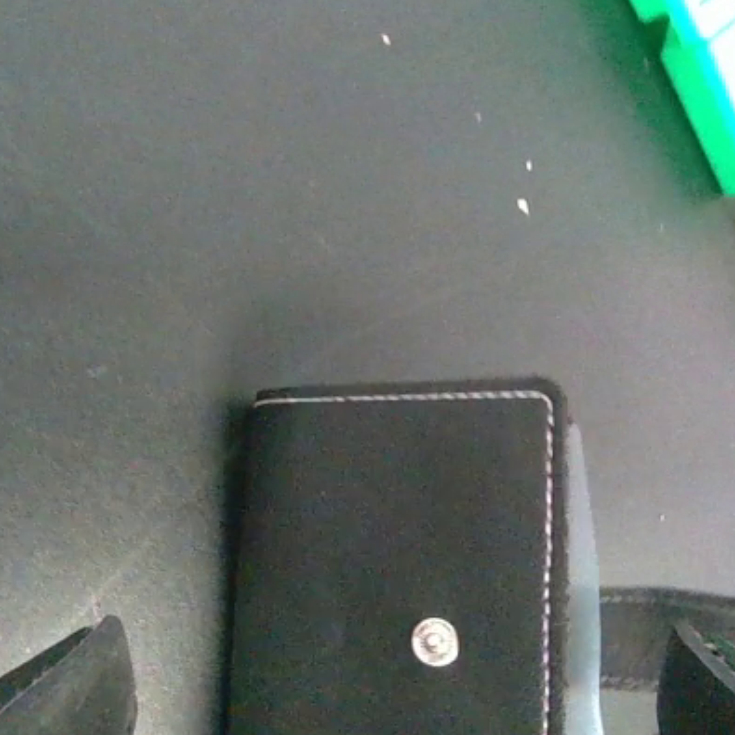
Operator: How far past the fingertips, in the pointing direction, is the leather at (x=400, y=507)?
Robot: The approach-axis offset between the TCP and the leather at (x=400, y=507) is 54 mm.
